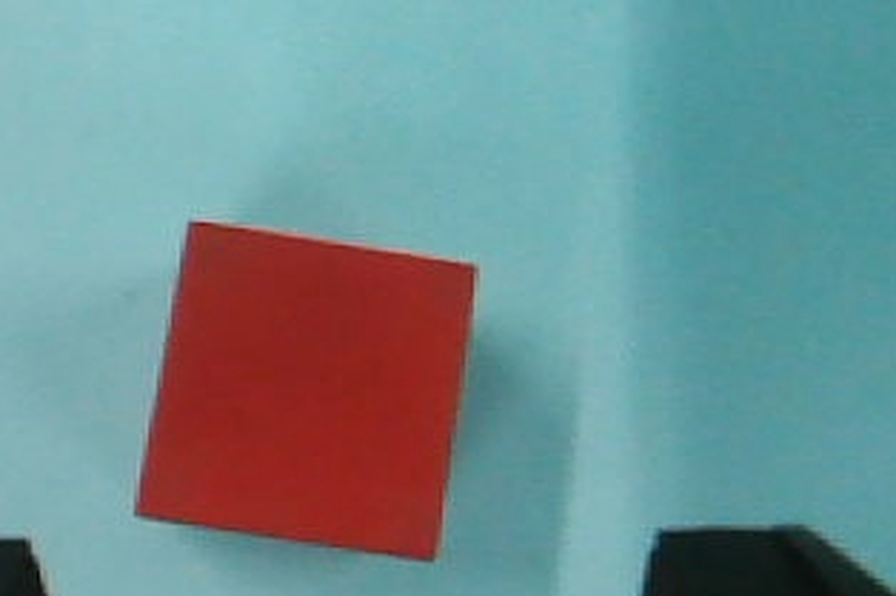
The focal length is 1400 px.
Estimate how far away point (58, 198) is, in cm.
20.9
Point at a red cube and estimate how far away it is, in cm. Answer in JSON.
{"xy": [315, 352], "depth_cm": 17.3}
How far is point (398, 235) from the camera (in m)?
0.21
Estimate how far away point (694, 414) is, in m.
0.21
